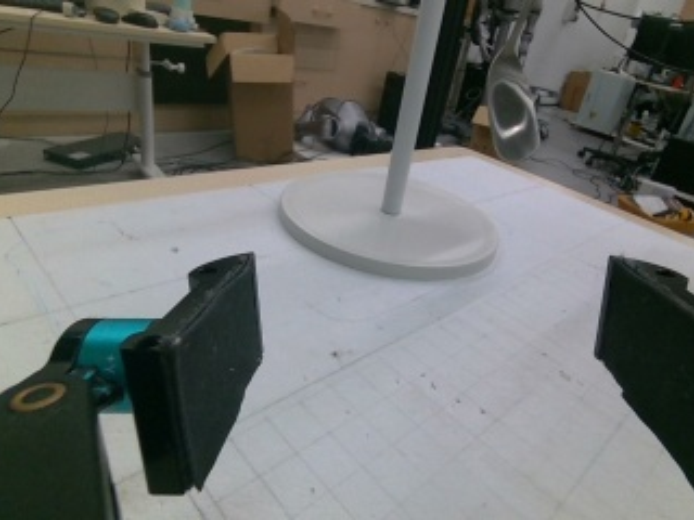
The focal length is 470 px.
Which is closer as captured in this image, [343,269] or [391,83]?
[343,269]

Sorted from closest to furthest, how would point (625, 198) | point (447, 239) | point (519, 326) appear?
point (519, 326), point (447, 239), point (625, 198)

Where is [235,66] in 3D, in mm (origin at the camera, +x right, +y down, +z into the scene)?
(-475, -833, 2057)

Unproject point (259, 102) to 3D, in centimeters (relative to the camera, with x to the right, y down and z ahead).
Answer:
(-40.5, -73.4, 223.1)

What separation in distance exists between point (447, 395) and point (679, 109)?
3.97 meters

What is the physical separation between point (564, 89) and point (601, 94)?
51.8 cm

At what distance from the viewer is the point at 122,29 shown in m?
1.36

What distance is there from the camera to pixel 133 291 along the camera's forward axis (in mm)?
307

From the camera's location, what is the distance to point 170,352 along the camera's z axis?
0.07m

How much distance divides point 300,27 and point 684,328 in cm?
297.4

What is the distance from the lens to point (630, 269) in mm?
88

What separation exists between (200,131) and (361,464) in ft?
8.70

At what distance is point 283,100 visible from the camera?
2263 millimetres

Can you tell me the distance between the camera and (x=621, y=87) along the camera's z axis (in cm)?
363.5

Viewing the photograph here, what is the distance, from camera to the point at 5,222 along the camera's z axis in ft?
1.18

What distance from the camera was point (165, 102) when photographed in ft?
7.97

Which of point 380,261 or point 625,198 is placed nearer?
point 380,261

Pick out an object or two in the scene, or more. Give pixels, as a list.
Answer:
- ladle bowl (515, 102)
